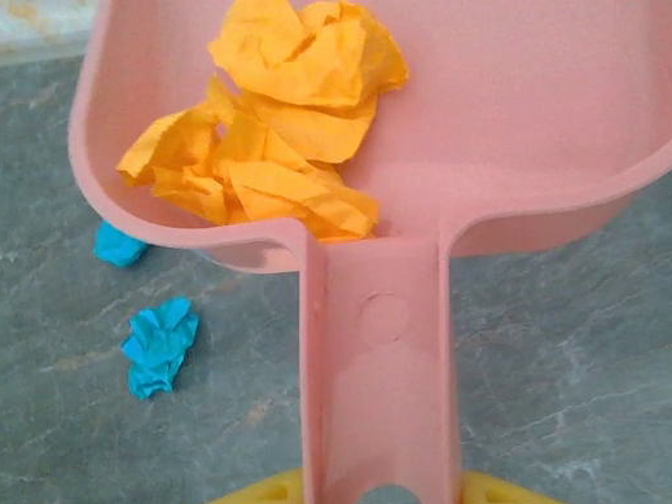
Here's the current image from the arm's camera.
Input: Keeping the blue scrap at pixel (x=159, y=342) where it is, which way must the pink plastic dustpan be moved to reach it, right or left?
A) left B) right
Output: A)
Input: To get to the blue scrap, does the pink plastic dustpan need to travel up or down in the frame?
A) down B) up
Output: A)
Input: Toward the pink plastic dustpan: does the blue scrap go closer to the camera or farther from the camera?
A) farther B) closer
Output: B)
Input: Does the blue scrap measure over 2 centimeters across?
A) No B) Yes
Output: B)
